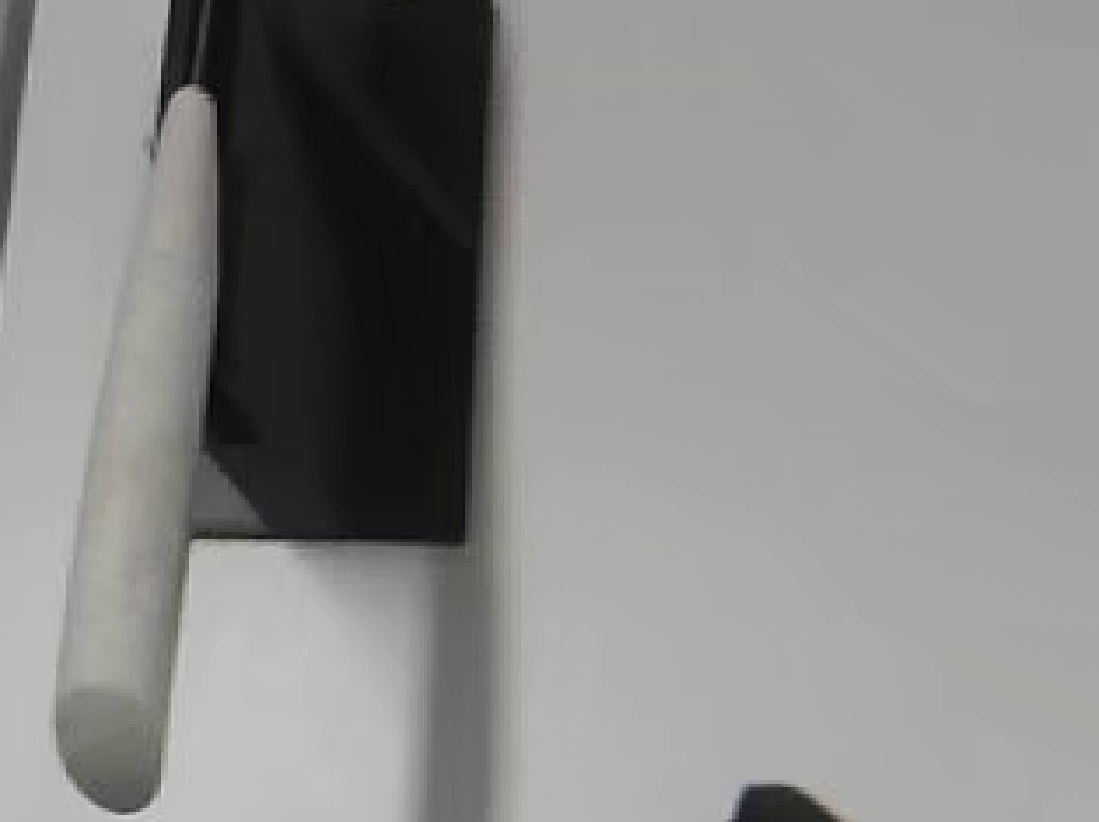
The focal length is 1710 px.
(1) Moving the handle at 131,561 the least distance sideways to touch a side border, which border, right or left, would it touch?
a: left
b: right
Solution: a
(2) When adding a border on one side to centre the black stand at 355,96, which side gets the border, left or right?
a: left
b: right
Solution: a
